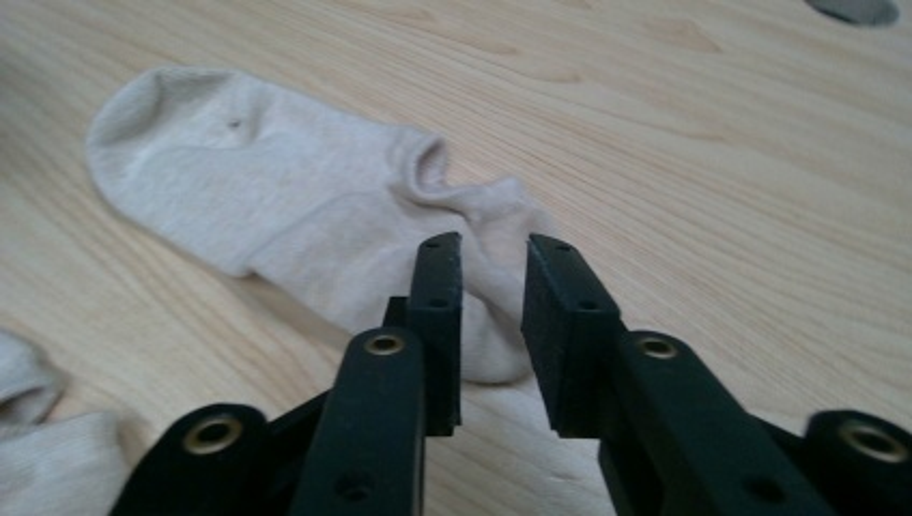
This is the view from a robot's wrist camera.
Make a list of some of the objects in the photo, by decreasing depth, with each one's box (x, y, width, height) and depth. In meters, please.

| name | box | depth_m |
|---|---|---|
| light gray sock | [86, 67, 465, 316] | 0.163 |
| light gray sock | [0, 331, 127, 185] | 0.109 |

